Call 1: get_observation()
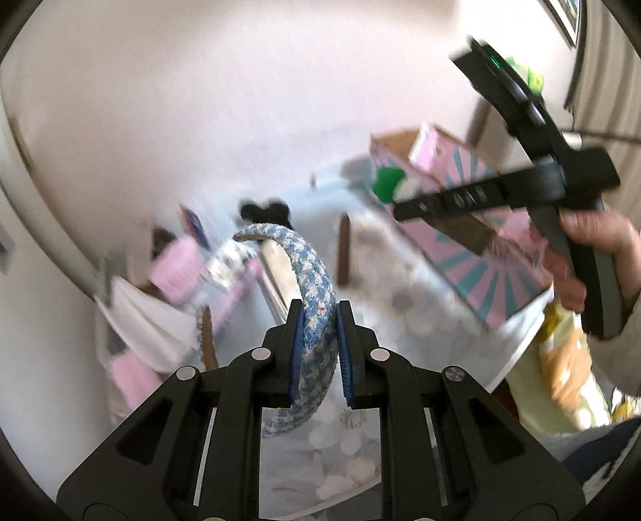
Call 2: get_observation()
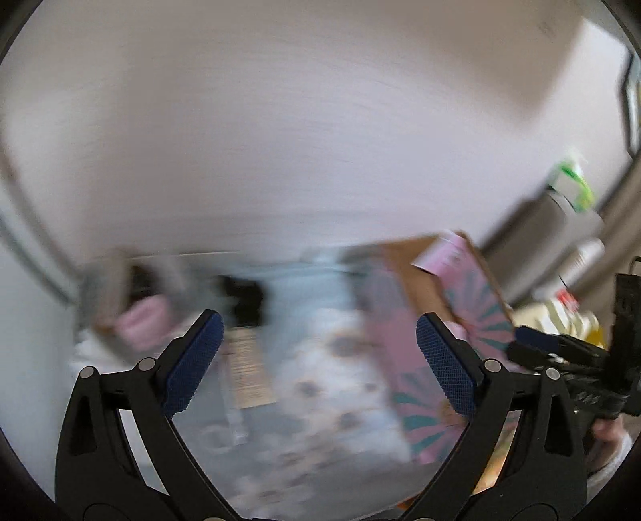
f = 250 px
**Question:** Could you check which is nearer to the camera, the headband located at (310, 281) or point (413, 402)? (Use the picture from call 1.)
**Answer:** That would be point (413, 402).

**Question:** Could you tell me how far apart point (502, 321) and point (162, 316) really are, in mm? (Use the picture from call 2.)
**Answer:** 477 millimetres

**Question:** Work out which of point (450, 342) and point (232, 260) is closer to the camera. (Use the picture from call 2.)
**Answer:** Point (450, 342).

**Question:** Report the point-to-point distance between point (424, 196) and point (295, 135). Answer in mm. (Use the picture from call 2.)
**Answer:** 209 millimetres or so.

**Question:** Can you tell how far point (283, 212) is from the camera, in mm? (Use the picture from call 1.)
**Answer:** Maybe 359 millimetres.

